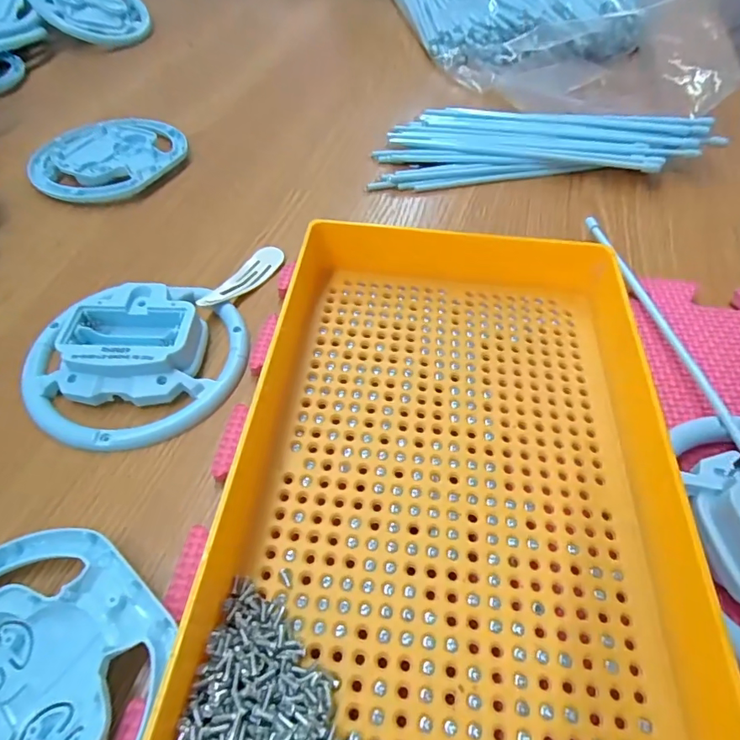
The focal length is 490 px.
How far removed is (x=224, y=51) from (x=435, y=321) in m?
0.46

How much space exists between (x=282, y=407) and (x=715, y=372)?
20.8cm

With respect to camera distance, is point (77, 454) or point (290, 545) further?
point (77, 454)

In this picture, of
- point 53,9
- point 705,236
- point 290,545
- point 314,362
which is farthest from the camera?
point 53,9

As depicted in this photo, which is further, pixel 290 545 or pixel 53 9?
pixel 53 9

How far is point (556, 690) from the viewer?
14.7cm

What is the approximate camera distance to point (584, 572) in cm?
16.8

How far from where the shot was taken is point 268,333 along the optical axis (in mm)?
249

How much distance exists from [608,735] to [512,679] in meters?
0.03

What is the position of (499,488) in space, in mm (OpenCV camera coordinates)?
(49, 45, 186)

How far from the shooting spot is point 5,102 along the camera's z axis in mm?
403

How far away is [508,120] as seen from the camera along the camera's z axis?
382 mm

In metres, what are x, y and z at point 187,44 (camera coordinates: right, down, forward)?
(-0.190, -0.339, 0.509)

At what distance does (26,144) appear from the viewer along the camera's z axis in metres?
0.37

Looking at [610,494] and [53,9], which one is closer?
[610,494]

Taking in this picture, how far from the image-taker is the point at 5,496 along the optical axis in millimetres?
201

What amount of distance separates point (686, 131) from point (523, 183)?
0.12 m

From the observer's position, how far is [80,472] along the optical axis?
209mm

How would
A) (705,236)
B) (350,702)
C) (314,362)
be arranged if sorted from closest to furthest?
(350,702), (314,362), (705,236)

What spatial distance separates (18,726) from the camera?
150mm

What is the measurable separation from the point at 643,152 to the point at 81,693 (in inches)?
16.85

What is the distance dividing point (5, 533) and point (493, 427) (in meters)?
0.20

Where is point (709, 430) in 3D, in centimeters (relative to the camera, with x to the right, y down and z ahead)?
(14.3, 2.5, 20.6)
